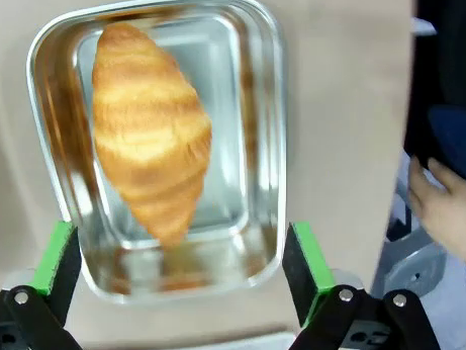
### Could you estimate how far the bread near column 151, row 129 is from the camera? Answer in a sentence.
That's 19.1 cm.

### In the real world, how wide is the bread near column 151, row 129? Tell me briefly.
The bread near column 151, row 129: about 6.7 cm.

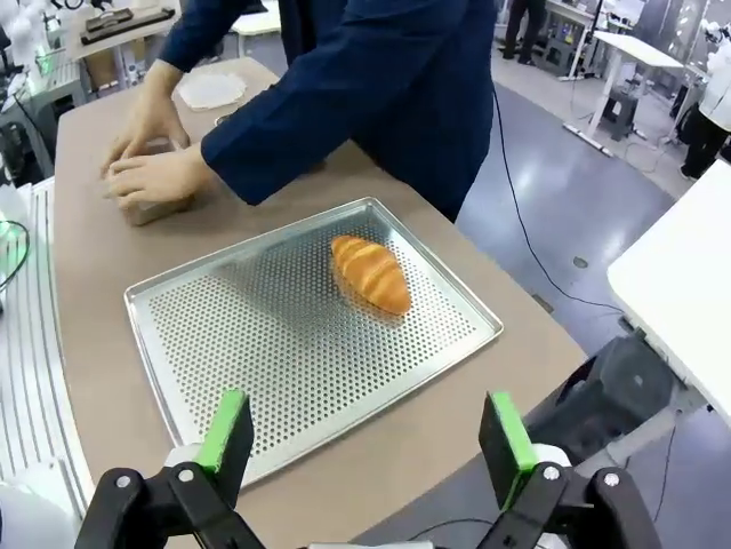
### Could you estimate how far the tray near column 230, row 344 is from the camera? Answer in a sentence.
That's 47.2 cm.

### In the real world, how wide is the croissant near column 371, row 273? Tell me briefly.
The croissant near column 371, row 273: about 6.5 cm.

